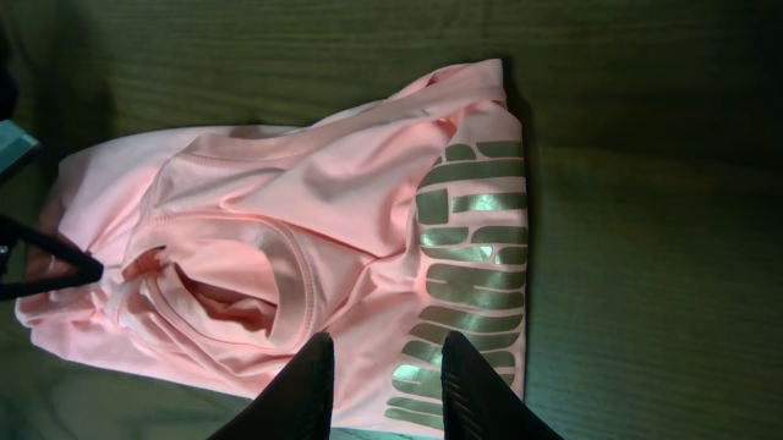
For this image, determine the depth of the garment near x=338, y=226. Report lengths in metres. Just the number.
0.222
I'm aiming for the garment: left or right from here?
left
